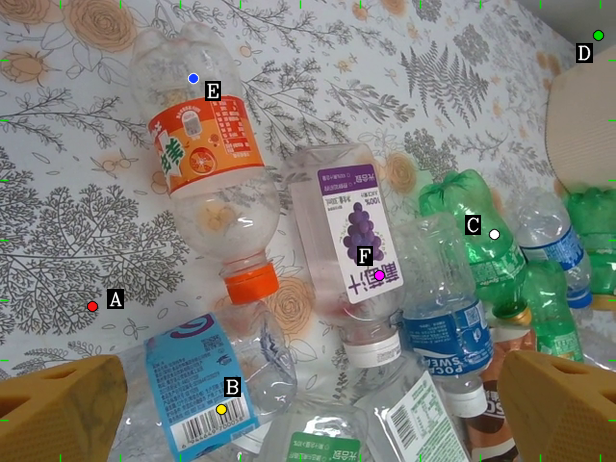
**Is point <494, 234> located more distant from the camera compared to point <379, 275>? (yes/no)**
yes

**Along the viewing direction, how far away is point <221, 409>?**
approximately 0.163m

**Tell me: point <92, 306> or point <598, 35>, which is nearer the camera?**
point <92, 306>

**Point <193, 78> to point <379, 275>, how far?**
approximately 0.173m

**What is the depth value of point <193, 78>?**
approximately 0.205m

